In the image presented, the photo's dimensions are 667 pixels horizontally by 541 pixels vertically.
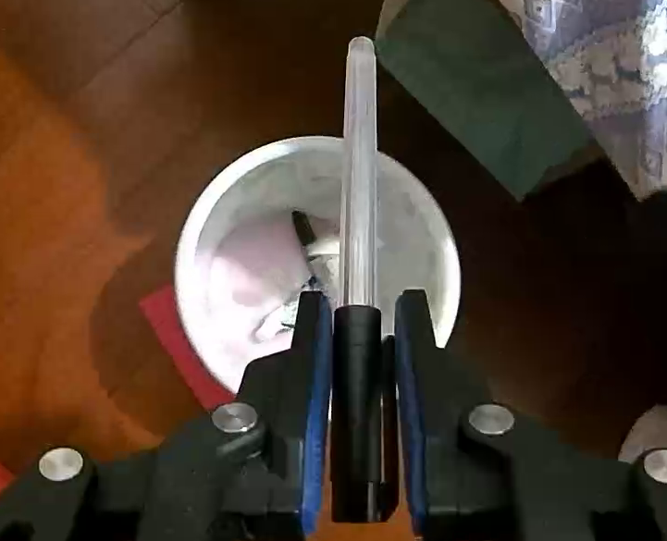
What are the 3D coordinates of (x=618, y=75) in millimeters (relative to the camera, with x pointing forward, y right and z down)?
(242, 141, -92)

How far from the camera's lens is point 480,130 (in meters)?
0.55

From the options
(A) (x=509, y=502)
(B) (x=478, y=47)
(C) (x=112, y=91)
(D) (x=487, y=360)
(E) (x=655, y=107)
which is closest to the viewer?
(A) (x=509, y=502)

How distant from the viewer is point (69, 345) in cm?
49.5

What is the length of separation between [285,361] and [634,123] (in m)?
0.24

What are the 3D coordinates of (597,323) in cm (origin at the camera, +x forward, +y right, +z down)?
(60.6, 30.1, 7.0)

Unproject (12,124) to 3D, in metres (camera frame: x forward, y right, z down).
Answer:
(0.495, -0.327, -0.133)

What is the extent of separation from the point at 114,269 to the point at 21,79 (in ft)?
0.73

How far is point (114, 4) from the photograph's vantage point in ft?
1.72

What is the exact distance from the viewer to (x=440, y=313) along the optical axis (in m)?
0.38

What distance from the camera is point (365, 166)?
13.7 cm

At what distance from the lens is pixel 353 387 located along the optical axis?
110 mm

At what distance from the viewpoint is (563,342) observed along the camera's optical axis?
596 mm

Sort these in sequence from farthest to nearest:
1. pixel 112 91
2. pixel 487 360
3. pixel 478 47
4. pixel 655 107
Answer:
pixel 487 360 → pixel 112 91 → pixel 478 47 → pixel 655 107

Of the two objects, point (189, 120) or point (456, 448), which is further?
point (189, 120)

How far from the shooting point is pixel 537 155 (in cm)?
52.2

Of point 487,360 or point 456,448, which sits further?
point 487,360

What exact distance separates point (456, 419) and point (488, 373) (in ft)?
1.71

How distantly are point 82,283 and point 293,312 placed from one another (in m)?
0.20

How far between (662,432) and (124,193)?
25.72 inches

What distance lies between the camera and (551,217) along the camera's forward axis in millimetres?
603

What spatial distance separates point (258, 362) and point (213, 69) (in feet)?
1.66

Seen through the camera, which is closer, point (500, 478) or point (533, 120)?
point (500, 478)
